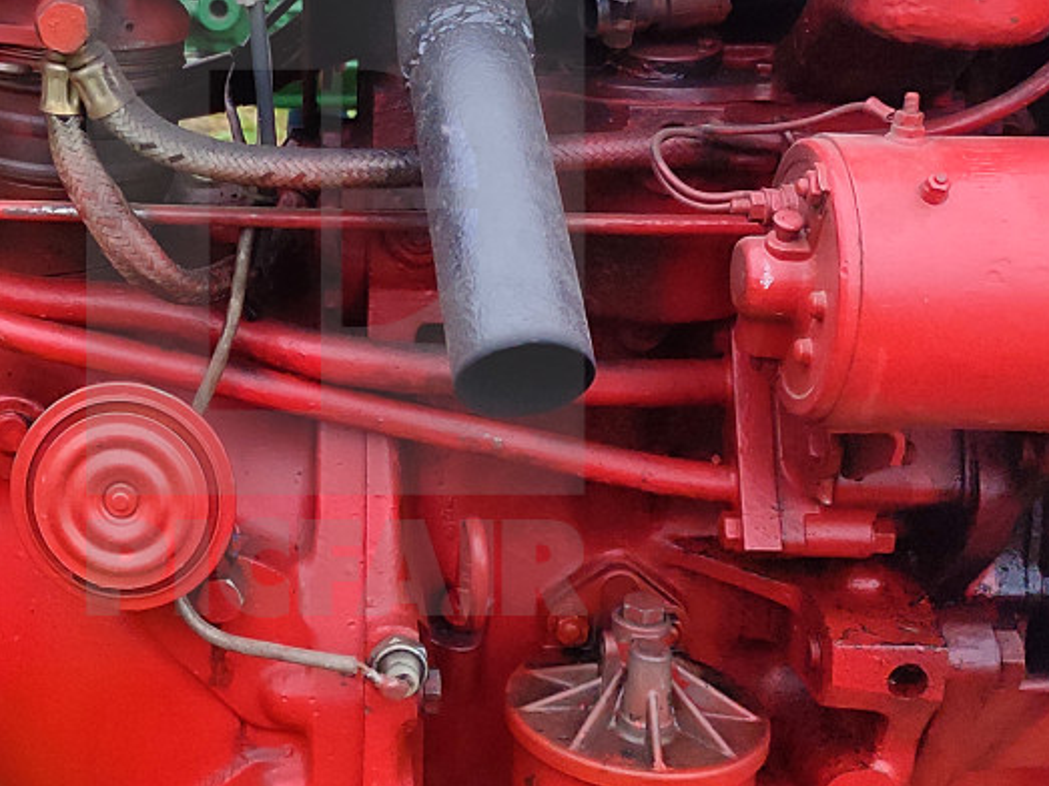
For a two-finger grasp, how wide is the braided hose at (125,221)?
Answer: Approx. 21 mm
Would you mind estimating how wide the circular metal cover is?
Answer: Approx. 90 mm
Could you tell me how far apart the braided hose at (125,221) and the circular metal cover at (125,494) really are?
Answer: Approx. 117 mm
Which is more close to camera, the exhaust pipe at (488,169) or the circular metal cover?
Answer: The exhaust pipe
